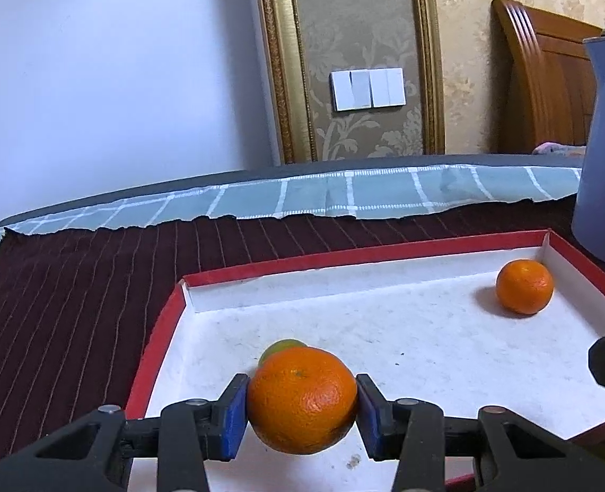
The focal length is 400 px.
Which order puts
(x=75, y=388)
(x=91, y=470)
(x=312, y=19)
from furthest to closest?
(x=312, y=19) → (x=75, y=388) → (x=91, y=470)

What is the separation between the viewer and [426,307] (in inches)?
11.00

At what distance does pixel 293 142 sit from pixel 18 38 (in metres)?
0.733

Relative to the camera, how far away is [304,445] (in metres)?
0.117

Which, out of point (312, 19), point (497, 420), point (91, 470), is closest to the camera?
point (91, 470)

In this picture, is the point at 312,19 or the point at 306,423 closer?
the point at 306,423

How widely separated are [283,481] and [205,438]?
0.100m

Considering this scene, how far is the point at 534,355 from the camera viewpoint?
22.0 cm

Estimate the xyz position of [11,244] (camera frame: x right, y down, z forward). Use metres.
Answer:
(-0.459, -0.015, 0.506)

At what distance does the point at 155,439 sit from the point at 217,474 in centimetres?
11.1

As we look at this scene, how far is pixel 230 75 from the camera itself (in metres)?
0.846

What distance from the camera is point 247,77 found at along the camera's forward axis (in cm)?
85.8

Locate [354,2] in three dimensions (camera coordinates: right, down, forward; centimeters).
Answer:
(11.3, -54.2, 75.8)

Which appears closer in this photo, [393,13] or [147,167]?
[393,13]

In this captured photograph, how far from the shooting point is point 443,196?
0.478 metres

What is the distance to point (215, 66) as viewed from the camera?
2.720ft

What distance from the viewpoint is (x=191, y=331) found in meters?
0.281

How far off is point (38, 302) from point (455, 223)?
45.2 cm

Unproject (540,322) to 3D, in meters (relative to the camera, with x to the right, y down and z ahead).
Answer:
(0.171, 0.051, 0.245)

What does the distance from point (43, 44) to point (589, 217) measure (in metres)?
1.064

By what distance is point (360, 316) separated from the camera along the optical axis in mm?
280

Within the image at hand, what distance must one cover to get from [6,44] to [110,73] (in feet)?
1.011

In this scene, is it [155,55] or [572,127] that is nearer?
[155,55]
